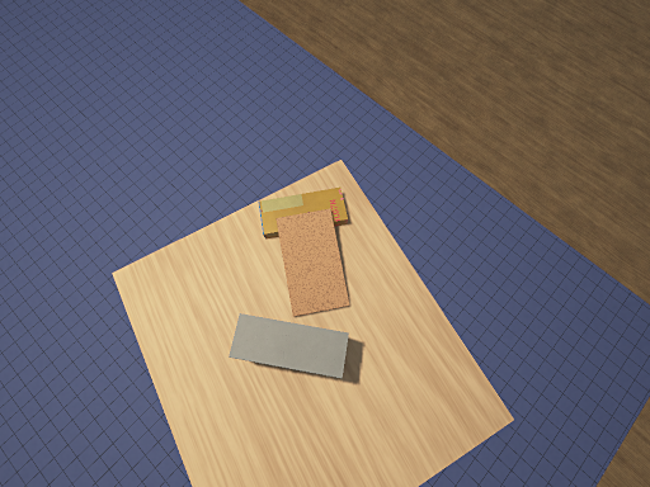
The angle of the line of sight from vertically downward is 18°.
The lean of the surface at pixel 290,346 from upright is 90°.
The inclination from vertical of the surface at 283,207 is 90°.
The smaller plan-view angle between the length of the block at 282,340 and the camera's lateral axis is 10°.
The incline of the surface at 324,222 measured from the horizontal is 10°.
